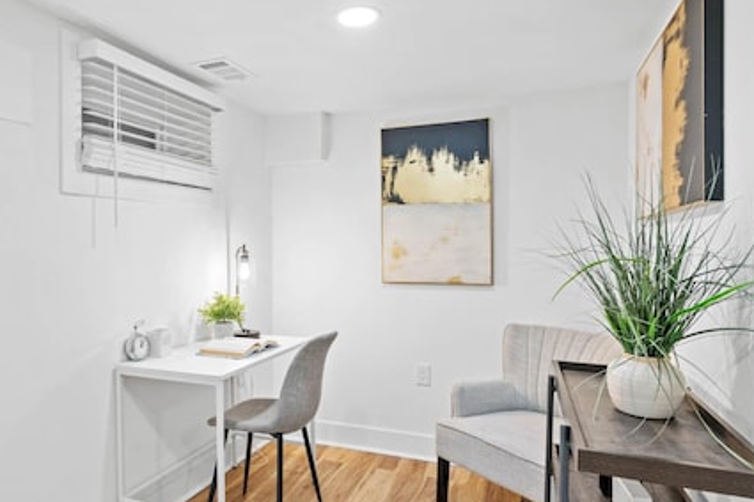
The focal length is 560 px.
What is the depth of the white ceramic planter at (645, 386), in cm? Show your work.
Edge pixels: (606, 386), (686, 386)
Real size ≈ 18.9 cm
Size in the image = 686 - 606 = 80 px
Depth = focal length × real size / size in the image = 560 × 18.9 / 80 = 132.3 cm
